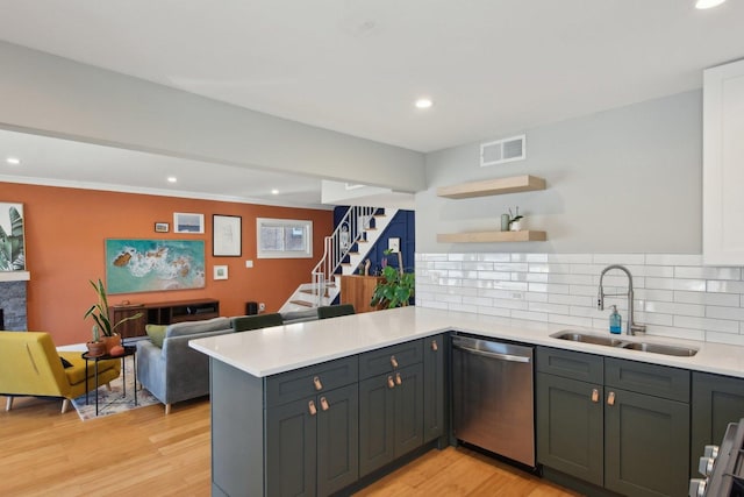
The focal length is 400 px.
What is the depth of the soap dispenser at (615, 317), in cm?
267.8
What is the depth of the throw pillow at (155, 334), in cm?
418.0
